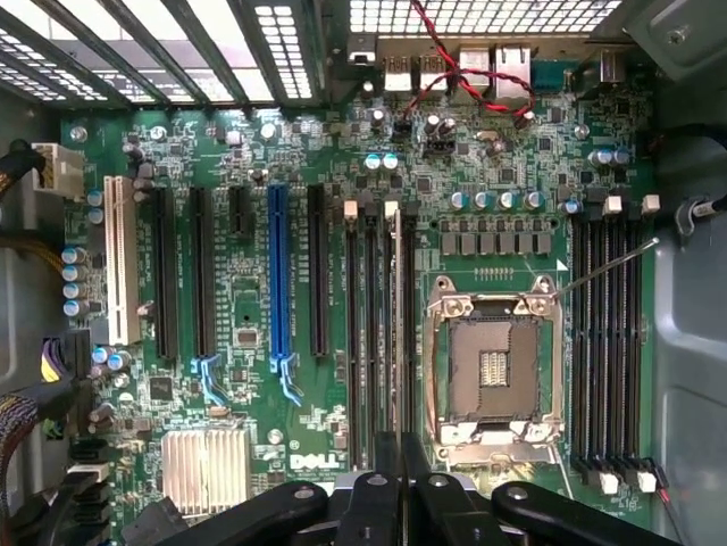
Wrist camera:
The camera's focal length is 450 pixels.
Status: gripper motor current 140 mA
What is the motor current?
140 mA
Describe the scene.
The view looks down into an open computer case with a green motherboard full of slots, connectors and small components. An open metal-framed socket sits right of centre with rows of memory slots on both sides. A black gripper reaches in from the bottom edge, and bundles of cables run along the left side.
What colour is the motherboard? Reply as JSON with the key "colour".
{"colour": "green"}
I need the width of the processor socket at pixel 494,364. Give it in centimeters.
7.8cm
